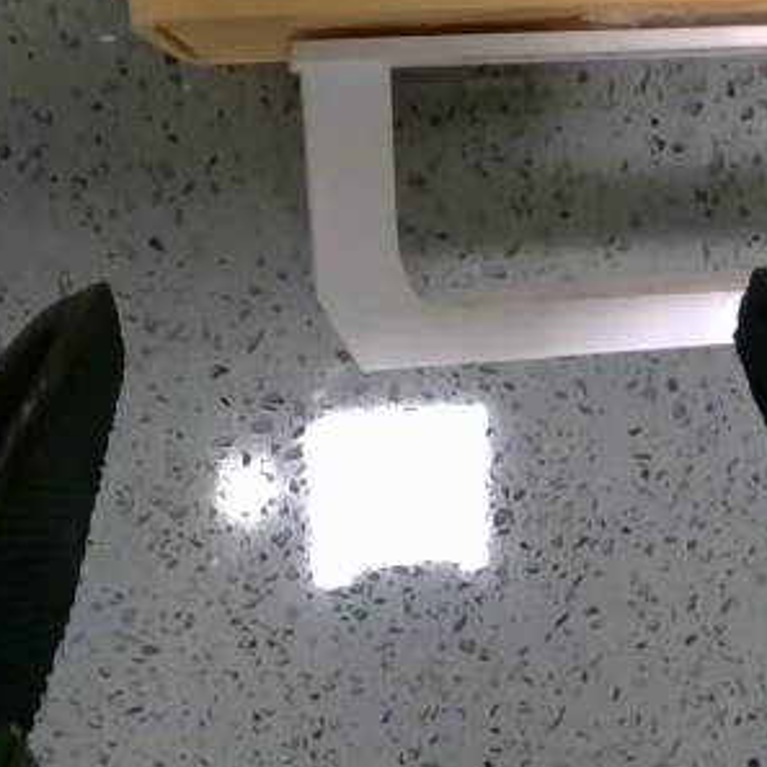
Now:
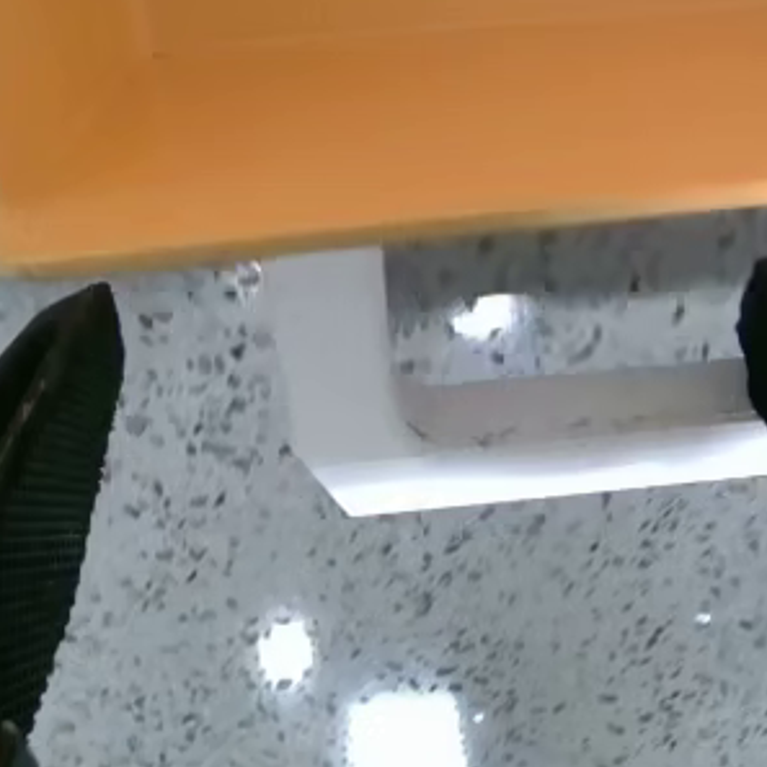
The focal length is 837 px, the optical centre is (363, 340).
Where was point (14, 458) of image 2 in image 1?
on the gripper
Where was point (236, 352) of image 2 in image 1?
[317, 735]
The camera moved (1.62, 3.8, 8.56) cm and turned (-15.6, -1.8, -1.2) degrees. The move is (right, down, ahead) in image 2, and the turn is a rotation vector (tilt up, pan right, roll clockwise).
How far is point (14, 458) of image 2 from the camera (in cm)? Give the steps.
Match in image 1: it moves with the camera, so can't triangulate
Estimated depth ~ 8.6 cm
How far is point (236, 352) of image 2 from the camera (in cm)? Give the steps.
Match in image 1: (317, 735)
Lens distortion: small
Corrected for the turn = (317, 735) rotated by (15.6, 1.8, 1.2) degrees = (341, 482)
Shift in y = 482 - 352 = 130 px
Pixels from centre = 482 - 340 = 142 px
Depth = (focal length * move down - pixels from centre * move ahead) / shift = (837 * 3.8 - 142 * 8.56) / 130 = (3180.6 - 1215.52) / 130 = 1965.08 / 130 = 15.1 cm
